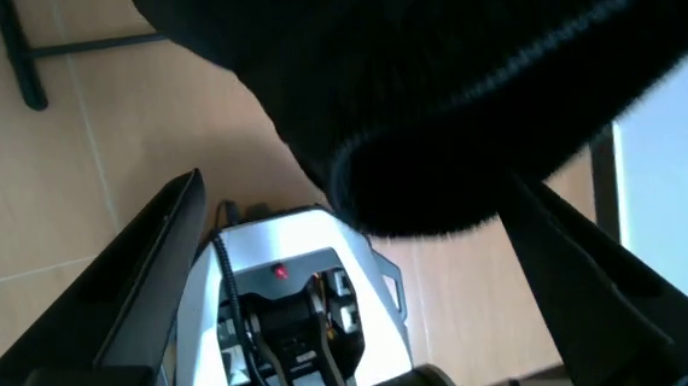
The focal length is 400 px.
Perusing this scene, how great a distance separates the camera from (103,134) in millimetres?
970

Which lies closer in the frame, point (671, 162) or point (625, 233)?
point (671, 162)

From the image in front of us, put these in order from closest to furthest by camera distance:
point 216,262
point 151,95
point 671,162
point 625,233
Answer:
1. point 216,262
2. point 151,95
3. point 671,162
4. point 625,233

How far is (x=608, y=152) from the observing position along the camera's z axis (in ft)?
4.947

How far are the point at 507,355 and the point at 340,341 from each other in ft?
2.745

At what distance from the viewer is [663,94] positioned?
133.9cm

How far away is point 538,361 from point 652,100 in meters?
1.017

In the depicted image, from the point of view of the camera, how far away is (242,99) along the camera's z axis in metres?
1.085

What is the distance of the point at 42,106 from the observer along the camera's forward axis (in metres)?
0.911

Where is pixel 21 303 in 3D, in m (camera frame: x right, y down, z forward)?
(-0.803, 0.275, 0.933)

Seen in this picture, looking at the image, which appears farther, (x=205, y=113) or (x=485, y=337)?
(x=485, y=337)

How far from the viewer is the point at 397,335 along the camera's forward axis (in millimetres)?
990

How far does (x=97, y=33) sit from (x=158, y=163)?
34.7 cm

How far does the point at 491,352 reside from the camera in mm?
1461

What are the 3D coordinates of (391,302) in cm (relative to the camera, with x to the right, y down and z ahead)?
(11.7, 27.2, 99.1)

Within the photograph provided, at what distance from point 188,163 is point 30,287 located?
0.494m

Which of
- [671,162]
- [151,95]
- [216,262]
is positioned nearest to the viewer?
[216,262]

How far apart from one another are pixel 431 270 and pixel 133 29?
3.688 ft

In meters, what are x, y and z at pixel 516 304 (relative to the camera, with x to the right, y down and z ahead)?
(0.633, 0.413, 1.483)

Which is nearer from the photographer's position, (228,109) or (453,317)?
(228,109)

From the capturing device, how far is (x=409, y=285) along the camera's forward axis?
1.311m

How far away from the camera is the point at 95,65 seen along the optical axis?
95.3 centimetres

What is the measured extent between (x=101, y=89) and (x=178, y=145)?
22.3 cm
